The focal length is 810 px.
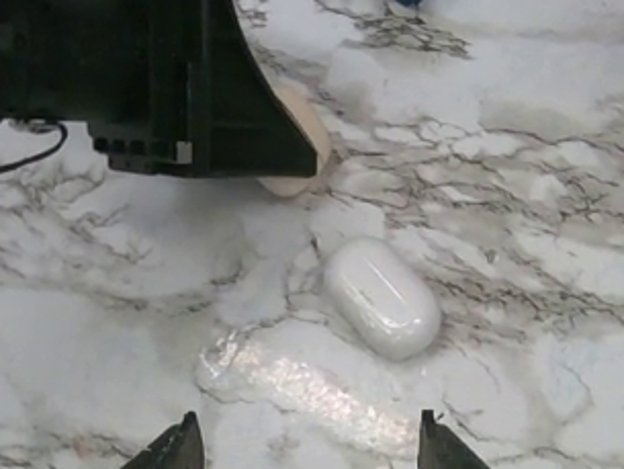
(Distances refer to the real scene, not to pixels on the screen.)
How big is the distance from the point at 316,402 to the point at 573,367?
126 mm

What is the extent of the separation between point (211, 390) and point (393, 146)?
16.2 centimetres

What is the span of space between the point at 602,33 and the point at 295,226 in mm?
197

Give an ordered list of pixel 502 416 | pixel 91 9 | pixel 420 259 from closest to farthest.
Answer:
pixel 91 9 < pixel 502 416 < pixel 420 259

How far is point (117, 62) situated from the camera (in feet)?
1.12

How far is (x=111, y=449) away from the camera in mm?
401

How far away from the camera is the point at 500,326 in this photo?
0.39 meters

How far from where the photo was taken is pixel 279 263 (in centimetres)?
42.6

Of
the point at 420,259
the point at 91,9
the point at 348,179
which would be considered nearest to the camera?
the point at 91,9

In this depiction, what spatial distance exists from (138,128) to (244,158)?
53mm

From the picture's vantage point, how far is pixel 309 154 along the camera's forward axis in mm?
409

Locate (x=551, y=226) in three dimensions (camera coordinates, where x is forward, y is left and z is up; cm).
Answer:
(40.6, -12.1, 0.4)

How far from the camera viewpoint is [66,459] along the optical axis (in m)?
0.40

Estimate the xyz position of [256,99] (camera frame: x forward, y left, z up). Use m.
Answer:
(0.384, 0.025, 0.061)

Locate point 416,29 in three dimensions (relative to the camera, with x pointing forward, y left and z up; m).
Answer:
(0.469, -0.059, 0.114)

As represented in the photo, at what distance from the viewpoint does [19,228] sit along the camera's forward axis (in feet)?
1.53

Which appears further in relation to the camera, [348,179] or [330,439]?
[348,179]

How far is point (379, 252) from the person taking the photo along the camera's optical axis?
395mm

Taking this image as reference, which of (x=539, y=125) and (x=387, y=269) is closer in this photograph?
(x=387, y=269)

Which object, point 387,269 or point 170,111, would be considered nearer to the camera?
point 170,111

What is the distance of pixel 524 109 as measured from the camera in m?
0.43

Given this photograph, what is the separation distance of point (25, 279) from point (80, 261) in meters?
0.03

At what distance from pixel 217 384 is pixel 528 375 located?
0.15 meters
